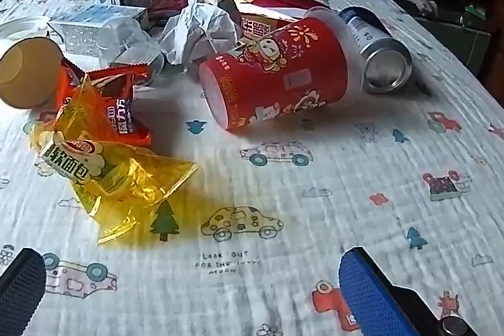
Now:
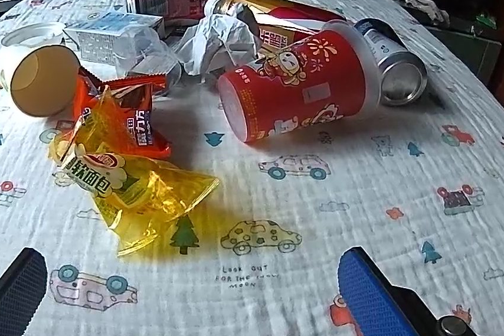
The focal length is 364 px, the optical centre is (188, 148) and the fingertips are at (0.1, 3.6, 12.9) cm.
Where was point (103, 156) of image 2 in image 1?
[81, 142]
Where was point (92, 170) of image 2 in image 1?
[70, 157]
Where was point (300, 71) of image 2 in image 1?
[281, 57]
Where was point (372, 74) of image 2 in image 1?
[355, 60]
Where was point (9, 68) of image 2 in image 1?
out of view
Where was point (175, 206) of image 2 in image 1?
[155, 193]
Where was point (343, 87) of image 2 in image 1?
[325, 74]
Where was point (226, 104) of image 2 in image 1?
[208, 92]
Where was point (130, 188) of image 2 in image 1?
[109, 175]
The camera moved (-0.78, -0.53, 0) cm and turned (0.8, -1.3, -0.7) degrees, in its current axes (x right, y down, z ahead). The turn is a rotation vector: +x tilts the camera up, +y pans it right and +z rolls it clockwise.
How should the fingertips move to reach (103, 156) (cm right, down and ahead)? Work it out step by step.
Same point in image 1: (81, 142)
Lens distortion: too large to triangulate
Depth by eye ~ 19.9 cm
Right of the camera = (x - centre x) * depth / focal length = (103 - 188) * 19.9 / 364 = -4.6 cm
Down from the camera = (y - centre y) * depth / focal length = (156 - 148) * 19.9 / 364 = 0.4 cm
Offset = (right, down, depth) - fingertips = (-4.6, 0.4, 19.9) - (0.1, 3.6, 12.9) = (-4.7, -3.2, 7.0) cm
Would the fingertips close on that exact spot? no
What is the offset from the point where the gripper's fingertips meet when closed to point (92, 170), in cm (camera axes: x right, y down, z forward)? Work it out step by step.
Same point in image 1: (70, 157)
Lens distortion: too large to triangulate
Depth by eye ~ 19.8 cm
Right of the camera ~ -5.4 cm
Down from the camera ~ 1.2 cm
Offset = (right, down, depth) - fingertips = (-5.4, 1.2, 19.8) - (0.1, 3.6, 12.9) = (-5.5, -2.4, 6.9) cm
Would the fingertips close on that exact spot? no
